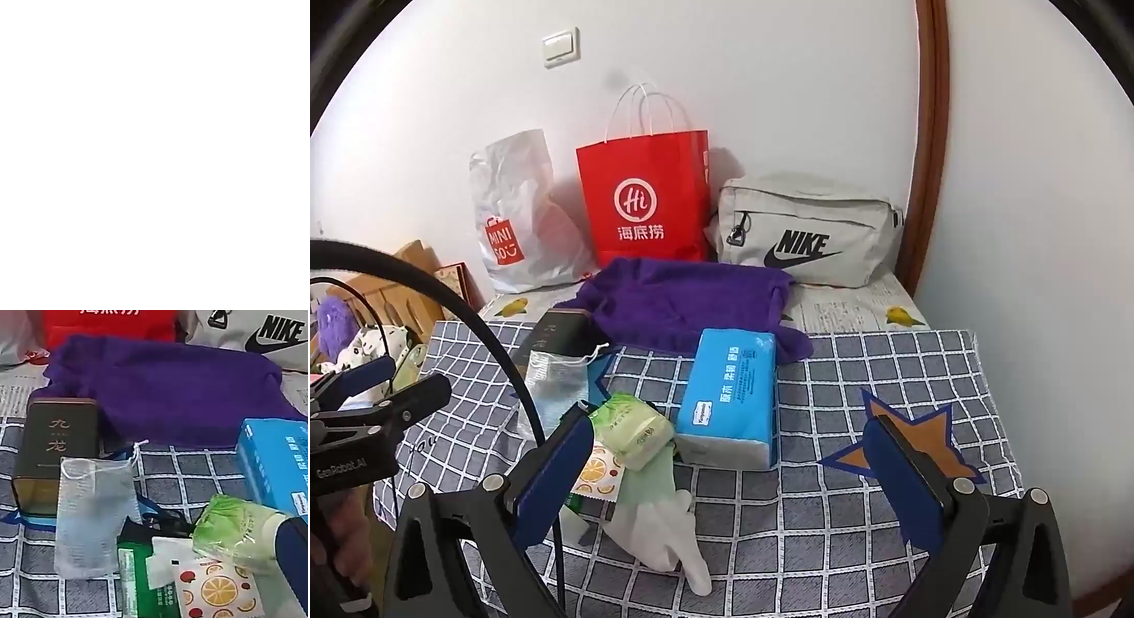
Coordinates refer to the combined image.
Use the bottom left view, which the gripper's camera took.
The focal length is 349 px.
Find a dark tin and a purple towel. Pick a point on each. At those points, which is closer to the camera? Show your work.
Dark tin: at (55, 458), depth ≈ 31.9 cm
Purple towel: at (171, 385), depth ≈ 52.7 cm
Comparison: 31.9 < 52.7
Closer: dark tin
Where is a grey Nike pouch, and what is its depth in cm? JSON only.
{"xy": [267, 320], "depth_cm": 55.4}
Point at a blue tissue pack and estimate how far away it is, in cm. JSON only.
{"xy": [293, 472], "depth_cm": 32.3}
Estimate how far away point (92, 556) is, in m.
0.289
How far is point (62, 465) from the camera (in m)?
0.299
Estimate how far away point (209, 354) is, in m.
0.568
